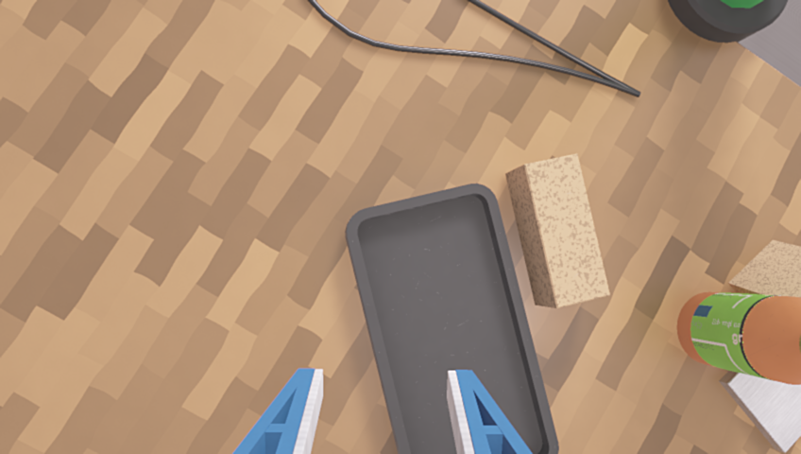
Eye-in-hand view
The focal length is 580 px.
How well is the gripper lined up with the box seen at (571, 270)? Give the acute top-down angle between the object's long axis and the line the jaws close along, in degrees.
~77 degrees
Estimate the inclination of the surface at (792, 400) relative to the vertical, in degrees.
~90 degrees
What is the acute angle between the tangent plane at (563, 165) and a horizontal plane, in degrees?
~0 degrees
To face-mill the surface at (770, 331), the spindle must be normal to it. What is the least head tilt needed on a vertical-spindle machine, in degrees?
~59 degrees
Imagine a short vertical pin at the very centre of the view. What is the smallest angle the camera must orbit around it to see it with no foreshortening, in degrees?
~80 degrees
